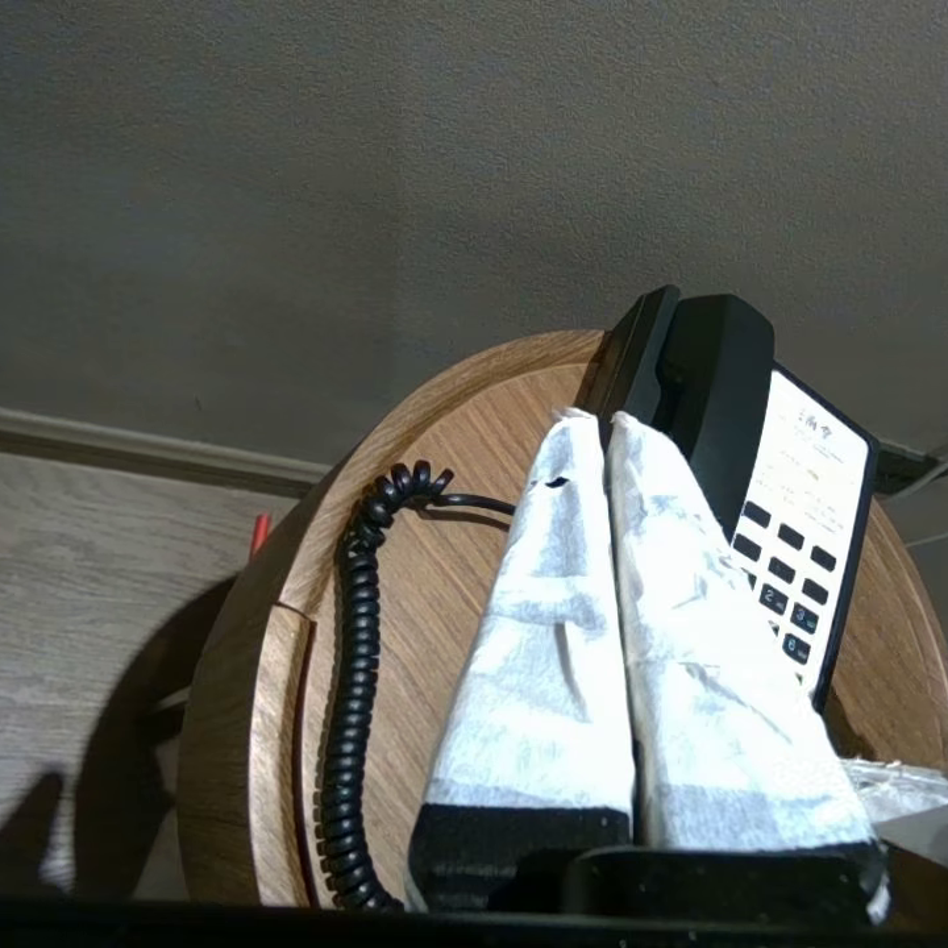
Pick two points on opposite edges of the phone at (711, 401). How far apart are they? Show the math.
Real span ≈ 16.9 cm
Opposite edges: (636, 303), (852, 583)
Span in pixels = sqrt((852 - 636)^2 + (583 - 303)^2) = 354 px
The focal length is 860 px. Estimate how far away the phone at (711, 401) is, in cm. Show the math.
Distance = focal length * real span / span in pixels = 860 * 16.9 / 354 = 41.1 cm
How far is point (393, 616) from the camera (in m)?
0.346
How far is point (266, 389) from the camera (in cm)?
72.1
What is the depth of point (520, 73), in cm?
40.7
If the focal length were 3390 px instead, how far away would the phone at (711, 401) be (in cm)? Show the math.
Distance = focal length * real span / span in pixels = 3390 * 16.9 / 354 = 161.8 cm
